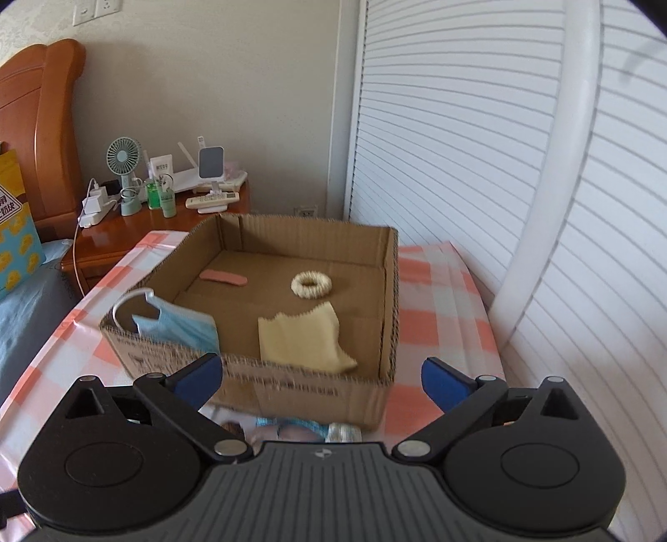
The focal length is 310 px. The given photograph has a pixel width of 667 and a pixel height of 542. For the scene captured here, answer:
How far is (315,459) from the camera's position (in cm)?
5.4

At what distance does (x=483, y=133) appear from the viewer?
0.380m

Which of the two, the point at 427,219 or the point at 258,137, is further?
the point at 258,137

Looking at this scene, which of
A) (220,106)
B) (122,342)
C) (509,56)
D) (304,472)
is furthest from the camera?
(220,106)

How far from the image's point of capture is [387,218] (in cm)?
76.4

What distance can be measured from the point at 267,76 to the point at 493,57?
0.690 meters

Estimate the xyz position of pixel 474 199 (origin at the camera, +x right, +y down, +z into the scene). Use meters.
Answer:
(0.239, -0.137, 0.435)

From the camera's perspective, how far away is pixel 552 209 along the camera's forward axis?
10.02 inches

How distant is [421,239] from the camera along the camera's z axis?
0.620 metres

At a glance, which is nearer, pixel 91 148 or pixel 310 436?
pixel 310 436

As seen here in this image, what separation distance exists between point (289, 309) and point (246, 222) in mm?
152

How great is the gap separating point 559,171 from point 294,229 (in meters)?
0.338

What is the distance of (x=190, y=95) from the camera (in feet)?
2.437

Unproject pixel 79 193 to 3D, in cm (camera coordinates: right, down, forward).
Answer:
(-70.2, -26.9, 66.2)

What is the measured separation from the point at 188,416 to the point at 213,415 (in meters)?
0.215

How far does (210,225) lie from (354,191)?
26.13 inches

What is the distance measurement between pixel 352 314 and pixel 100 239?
654mm

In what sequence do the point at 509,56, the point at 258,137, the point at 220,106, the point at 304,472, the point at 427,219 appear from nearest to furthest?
the point at 304,472 < the point at 509,56 < the point at 427,219 < the point at 220,106 < the point at 258,137

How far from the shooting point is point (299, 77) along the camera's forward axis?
31.18 inches

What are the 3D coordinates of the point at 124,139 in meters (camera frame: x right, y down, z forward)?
(-0.515, -0.381, 0.619)

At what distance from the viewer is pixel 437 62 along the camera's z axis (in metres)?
0.431

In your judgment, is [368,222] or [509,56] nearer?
[509,56]

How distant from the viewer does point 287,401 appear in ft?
0.735
